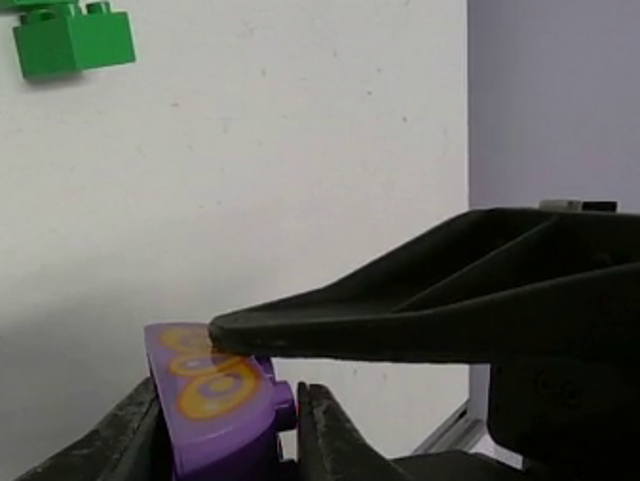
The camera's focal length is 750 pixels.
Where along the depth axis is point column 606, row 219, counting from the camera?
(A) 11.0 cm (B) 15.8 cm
(B) 15.8 cm
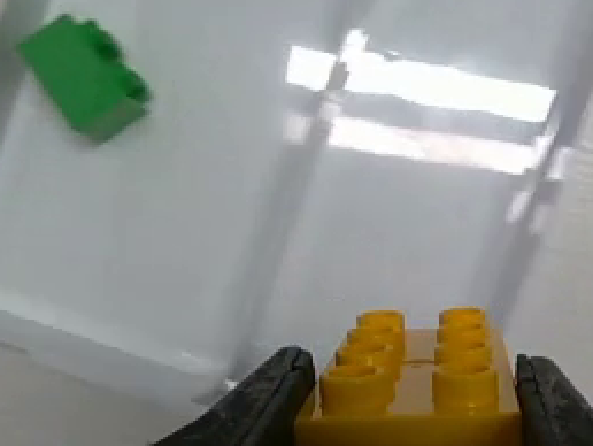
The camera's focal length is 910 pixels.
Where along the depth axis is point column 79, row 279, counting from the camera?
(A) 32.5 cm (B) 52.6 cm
(A) 32.5 cm
